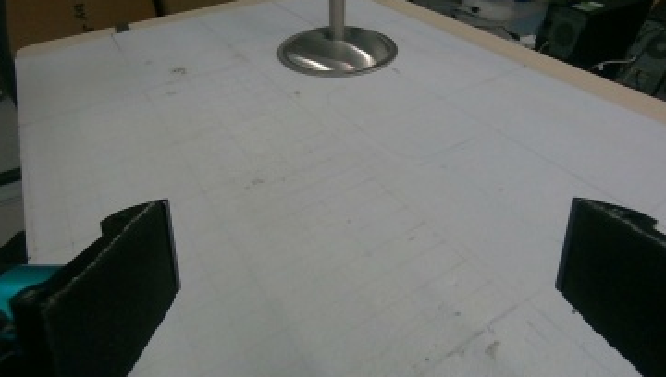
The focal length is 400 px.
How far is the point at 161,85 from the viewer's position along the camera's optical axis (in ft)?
1.465

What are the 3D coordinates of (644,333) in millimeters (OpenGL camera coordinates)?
(55, -25, -71)

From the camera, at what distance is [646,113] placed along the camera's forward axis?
0.379 meters

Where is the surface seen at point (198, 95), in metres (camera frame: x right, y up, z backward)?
(-0.143, 0.100, -0.427)

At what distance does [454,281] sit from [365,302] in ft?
0.182

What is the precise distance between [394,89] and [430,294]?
25.3 centimetres

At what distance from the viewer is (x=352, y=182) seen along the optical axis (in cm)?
31.4

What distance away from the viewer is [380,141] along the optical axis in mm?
355

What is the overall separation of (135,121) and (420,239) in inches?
11.73

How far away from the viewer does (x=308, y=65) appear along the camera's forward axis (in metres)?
0.464

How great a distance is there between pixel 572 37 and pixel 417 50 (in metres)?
1.347

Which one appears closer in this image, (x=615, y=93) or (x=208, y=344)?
(x=208, y=344)

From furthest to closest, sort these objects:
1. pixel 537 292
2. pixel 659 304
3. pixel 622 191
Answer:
1. pixel 622 191
2. pixel 537 292
3. pixel 659 304

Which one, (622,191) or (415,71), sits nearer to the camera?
(622,191)

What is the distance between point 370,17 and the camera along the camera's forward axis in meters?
0.595

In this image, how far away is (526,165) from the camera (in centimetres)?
32.5

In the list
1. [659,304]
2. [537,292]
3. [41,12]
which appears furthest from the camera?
[41,12]

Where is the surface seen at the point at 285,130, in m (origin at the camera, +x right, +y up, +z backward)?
(-0.044, 0.054, -0.372)

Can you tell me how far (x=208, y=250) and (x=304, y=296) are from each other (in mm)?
75

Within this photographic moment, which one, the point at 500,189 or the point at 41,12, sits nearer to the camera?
the point at 500,189

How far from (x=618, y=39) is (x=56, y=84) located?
1855 millimetres

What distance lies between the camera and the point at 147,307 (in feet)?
0.246

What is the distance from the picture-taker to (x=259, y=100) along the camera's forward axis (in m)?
0.415
